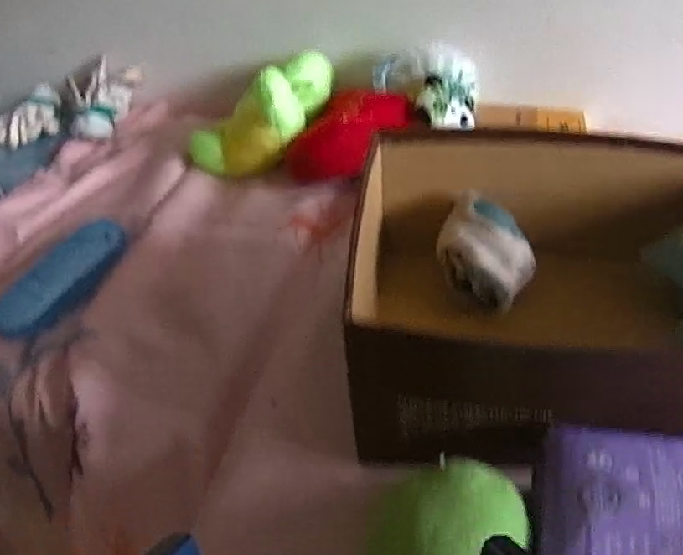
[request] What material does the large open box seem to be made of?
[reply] Cardboard
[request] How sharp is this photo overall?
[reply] It is rather blurry, with soft edges and little fine detail.
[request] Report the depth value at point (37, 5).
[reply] 73.7 cm
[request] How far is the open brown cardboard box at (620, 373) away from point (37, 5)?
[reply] 84.3 cm
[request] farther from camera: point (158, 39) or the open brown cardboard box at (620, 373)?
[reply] Point (158, 39)
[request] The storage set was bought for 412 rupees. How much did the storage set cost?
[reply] 412 rupees
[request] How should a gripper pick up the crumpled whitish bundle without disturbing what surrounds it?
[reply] Reach in from above, pinch it gently and lift it straight up clear of the walls.
